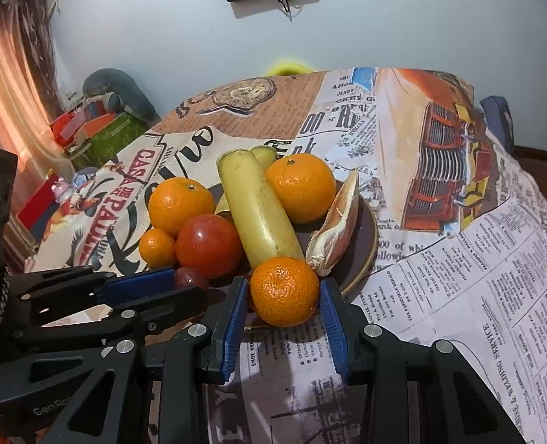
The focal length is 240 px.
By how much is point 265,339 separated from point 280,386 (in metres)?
0.03

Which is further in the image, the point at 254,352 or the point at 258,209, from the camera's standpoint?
the point at 258,209

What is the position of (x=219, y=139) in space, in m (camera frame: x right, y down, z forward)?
(-0.087, -0.131, 0.366)

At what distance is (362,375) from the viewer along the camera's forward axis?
0.06 metres

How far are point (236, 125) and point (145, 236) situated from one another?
28.2 centimetres

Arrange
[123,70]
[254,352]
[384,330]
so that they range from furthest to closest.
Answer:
[123,70], [254,352], [384,330]

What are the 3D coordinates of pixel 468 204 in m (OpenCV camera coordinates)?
(0.178, -0.017, 0.170)

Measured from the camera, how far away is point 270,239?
0.15 m

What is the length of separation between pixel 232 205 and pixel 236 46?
120.3 centimetres

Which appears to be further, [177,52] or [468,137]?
[177,52]

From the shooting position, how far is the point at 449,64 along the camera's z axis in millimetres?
759

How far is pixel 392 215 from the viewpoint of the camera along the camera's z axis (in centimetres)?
19.2

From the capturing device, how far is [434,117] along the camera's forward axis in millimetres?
249

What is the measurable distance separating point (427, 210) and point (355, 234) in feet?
0.25

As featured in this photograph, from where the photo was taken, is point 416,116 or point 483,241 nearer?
point 483,241

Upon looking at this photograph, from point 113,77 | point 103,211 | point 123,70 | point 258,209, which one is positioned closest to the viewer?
point 258,209

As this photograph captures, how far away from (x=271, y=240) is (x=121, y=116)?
1.56 m

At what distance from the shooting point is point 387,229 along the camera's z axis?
0.591 feet

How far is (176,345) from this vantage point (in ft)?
0.23

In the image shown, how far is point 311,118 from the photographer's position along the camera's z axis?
0.35 m

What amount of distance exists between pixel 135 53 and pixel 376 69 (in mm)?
1442

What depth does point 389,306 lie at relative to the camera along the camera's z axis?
138 mm

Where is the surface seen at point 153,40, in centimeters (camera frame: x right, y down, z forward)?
(-69.5, -103.9, 97.5)
